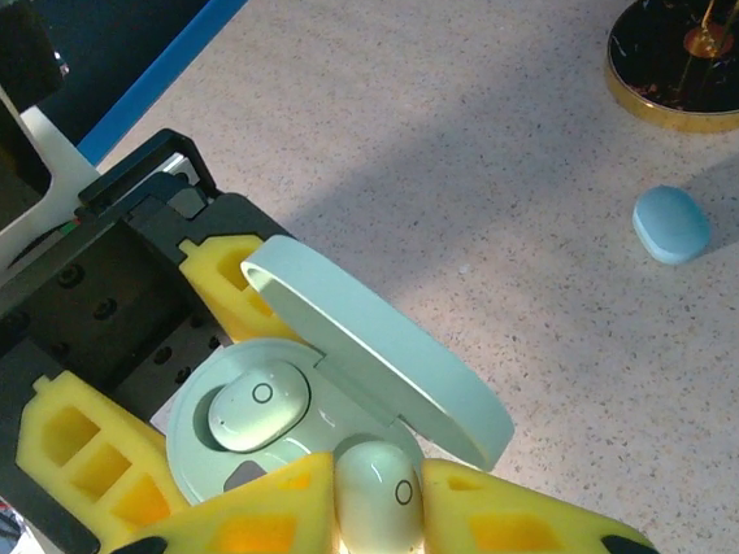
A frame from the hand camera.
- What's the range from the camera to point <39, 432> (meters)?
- Roughly 0.106 m.
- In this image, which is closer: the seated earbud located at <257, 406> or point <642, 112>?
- The seated earbud located at <257, 406>.
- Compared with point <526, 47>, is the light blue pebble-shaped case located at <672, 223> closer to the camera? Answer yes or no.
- Yes.
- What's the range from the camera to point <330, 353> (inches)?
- Roughly 4.5 in.
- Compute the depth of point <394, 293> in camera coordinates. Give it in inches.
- Roughly 17.2 in.
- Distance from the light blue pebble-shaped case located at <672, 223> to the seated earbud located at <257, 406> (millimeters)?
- Roughly 362 mm.
